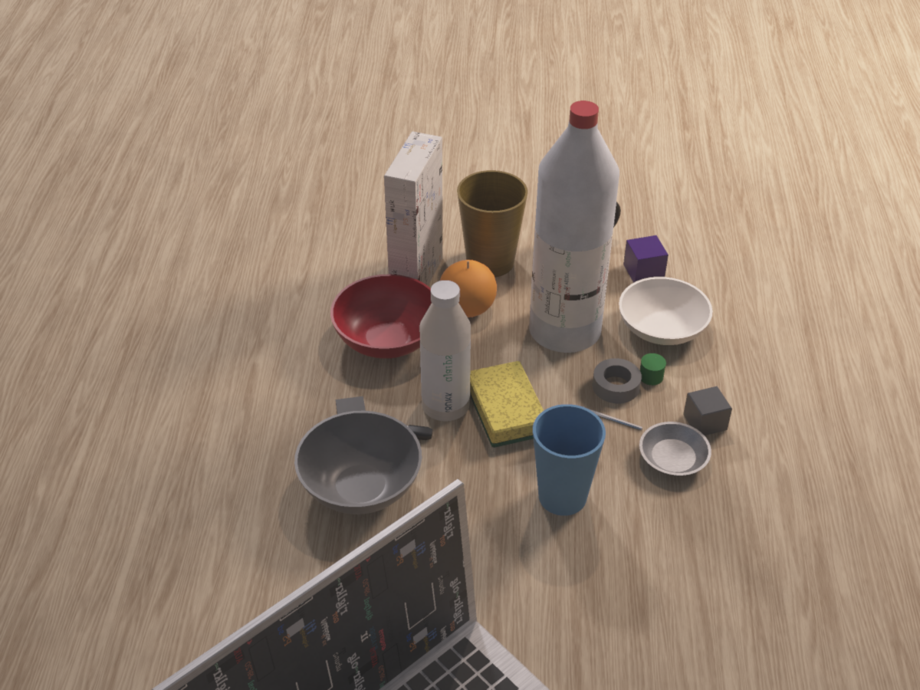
In this picture, how far from the camera is the bowl @ [675, 448]?
(a) 263 cm
(b) 133 cm
b

Measured from the camera, is the surface at [617, 252] farther than the surface at [547, 464]?
(a) No
(b) Yes
b

From the camera's viewpoint, is the surface at [582, 66] closer in than the surface at [575, 491]?
(a) Yes
(b) No
b

At what distance from the camera does the surface at [455, 620] appear?
(a) 113 cm
(b) 247 cm
(c) 167 cm
a

If I'm looking through this camera, how far away is the surface at [357, 514]?
(a) 38 cm
(b) 84 cm
(c) 57 cm
(d) 124 cm
d

